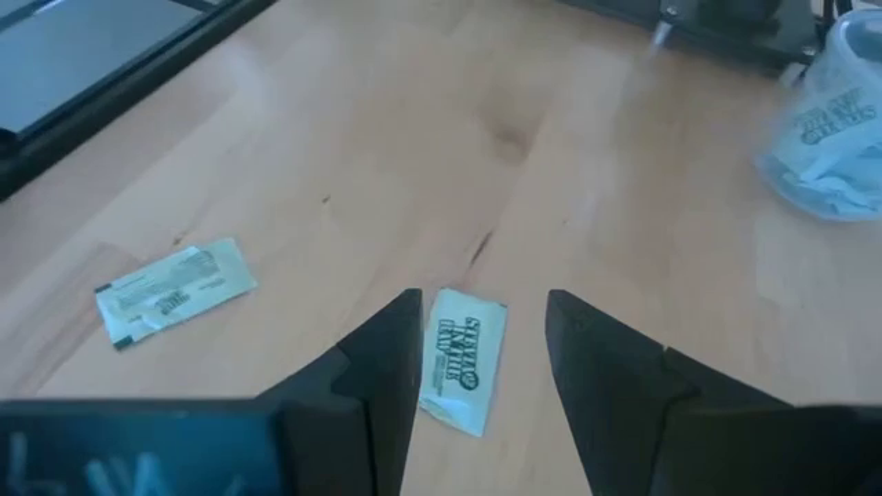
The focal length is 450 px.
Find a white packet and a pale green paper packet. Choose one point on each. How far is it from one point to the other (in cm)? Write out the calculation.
White packet: at (466, 318), depth ≈ 20.9 cm
Pale green paper packet: at (200, 276), depth ≈ 21.0 cm
Offset in the image plane ≈ 12.6 cm
Depth offset = 21.0 - 20.9 = 0.1 cm
Straight-line distance = √(offset in the image plane² + depth offset²) = √(12.6² + 0.1²) = 12.6 cm
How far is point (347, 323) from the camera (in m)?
0.206
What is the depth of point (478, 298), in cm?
22.0
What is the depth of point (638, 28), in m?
0.390
